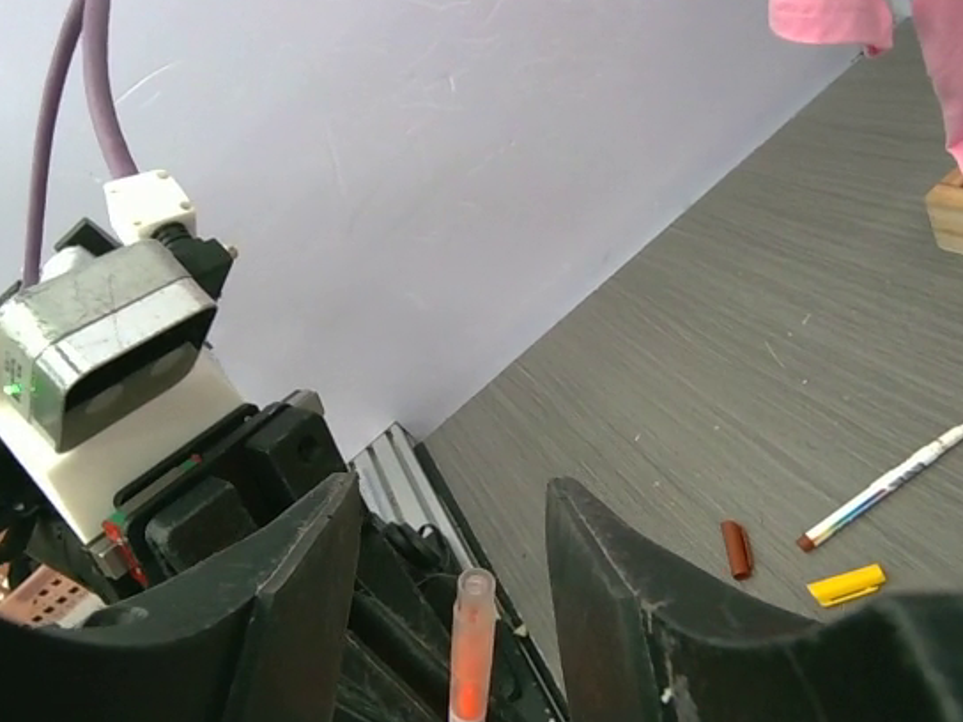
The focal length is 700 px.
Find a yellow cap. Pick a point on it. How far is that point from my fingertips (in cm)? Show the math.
Where the fingertips would meet: pixel (451, 489), depth ≈ 14.9 cm
Yellow cap: pixel (850, 584), depth ≈ 40.7 cm
Ahead = object depth − fingertip depth = 40.7 − 14.9 = 25.8 cm
Right of the fingertips ≈ 23.2 cm
Down from the fingertips ≈ 8.7 cm
Total distance = √(ahead² + right² + down²) = √(25.8² + 23.2² + 8.7²) = 35.8 cm
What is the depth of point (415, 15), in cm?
65.0
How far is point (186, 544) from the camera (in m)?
0.17
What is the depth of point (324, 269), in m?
0.73
